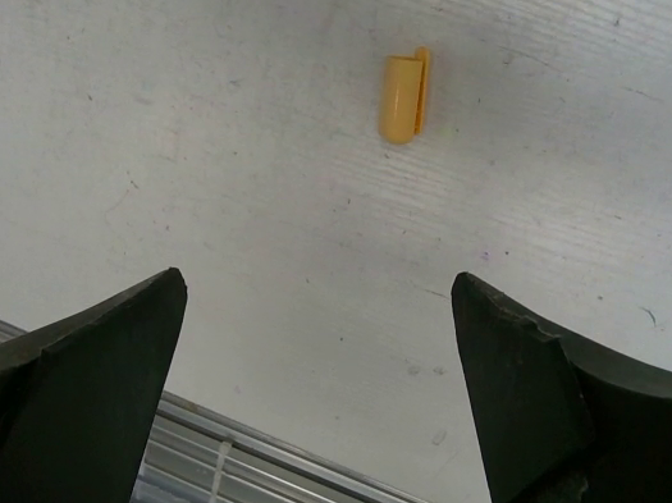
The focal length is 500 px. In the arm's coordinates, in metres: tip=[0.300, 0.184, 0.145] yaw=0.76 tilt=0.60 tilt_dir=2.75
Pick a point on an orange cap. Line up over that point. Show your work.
Orange cap: pixel (407, 73)
Where the gripper would land: (392, 180)
Gap right in the image: about 0.008 m
Gap up in the image: about 0.056 m
Image right, in the arm's axes = (cos(yaw), sin(yaw)) = (cos(0.76), sin(0.76)) = (0.725, 0.689)
Image up, in the arm's axes = (-sin(yaw), cos(yaw)) = (-0.689, 0.725)
Move = gap right * image right + gap up * image up = 0.008 * (0.725, 0.689) + 0.056 * (-0.689, 0.725) = (-0.033, 0.046) m
New position = tip + move = (0.300, 0.184) + (-0.033, 0.046) = (0.267, 0.230) m
Length of the move = sqrt((-0.033)^2 + 0.046^2) = 0.057 m
Already lined up (within 0.02 m)? 0.057 >= 0.02, so no
